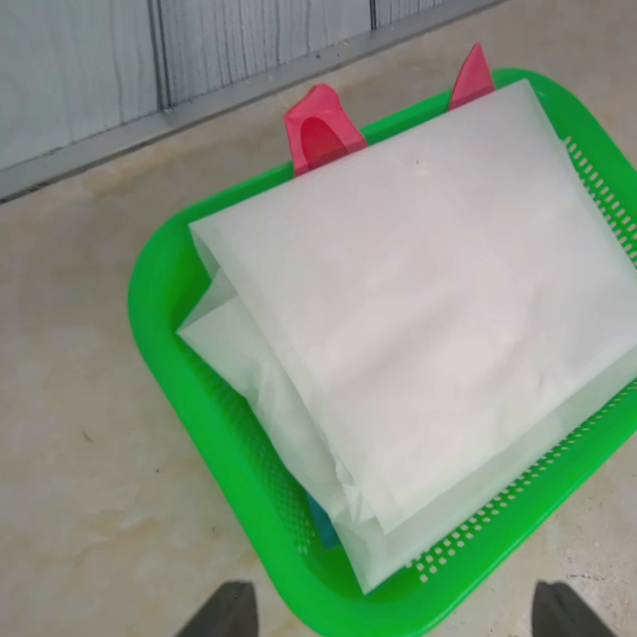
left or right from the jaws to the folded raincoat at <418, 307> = right
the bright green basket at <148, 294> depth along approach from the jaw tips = 0.168 m
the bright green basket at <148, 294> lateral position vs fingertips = left 0.128 m
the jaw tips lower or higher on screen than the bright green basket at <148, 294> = lower
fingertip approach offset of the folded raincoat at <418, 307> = 0.180 m
